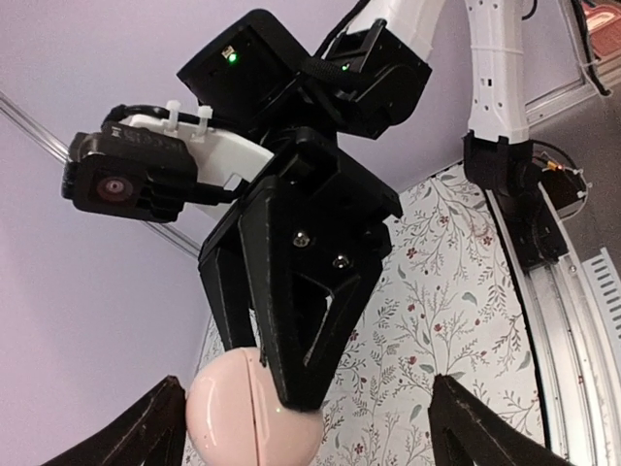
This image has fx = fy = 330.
depth at the case seen at x=247, y=414 (mm): 90
distance from camera to pixel x=373, y=369 (mm): 443
camera depth of pixel x=191, y=357 (mm): 763
pixel x=364, y=122 vs pixel x=257, y=431 nearer: pixel x=257, y=431
pixel x=539, y=200 distance to camera (mm): 388
pixel x=373, y=369 distance from the case seen at x=247, y=414 (mm): 398
